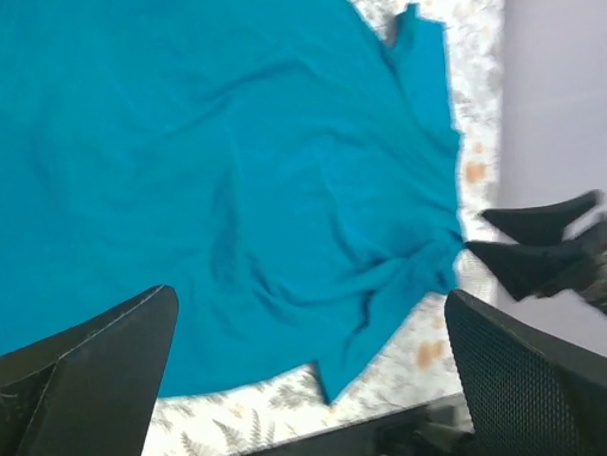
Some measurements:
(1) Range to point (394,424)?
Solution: About 57.3cm
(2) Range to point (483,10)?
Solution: About 79.6cm
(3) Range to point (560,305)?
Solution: About 76.2cm
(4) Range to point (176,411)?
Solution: About 36.1cm
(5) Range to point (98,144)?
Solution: About 32.5cm
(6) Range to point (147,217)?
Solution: About 34.9cm
